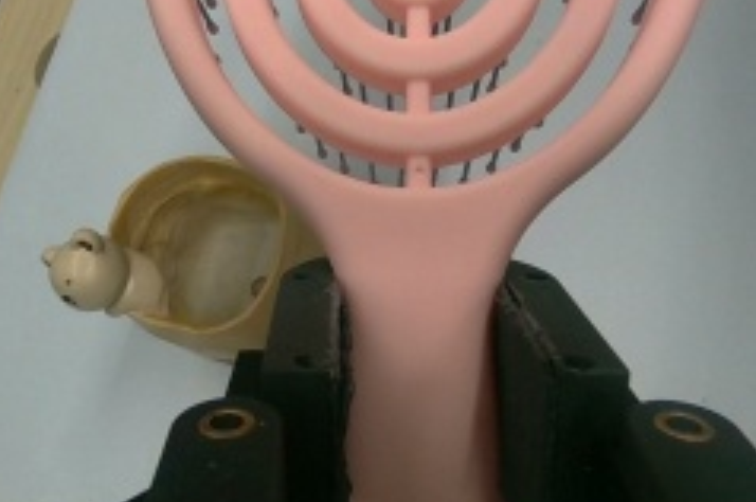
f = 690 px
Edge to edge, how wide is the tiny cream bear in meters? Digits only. 0.024
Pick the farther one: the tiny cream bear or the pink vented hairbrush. tiny cream bear
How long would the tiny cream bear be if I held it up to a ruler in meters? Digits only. 0.036
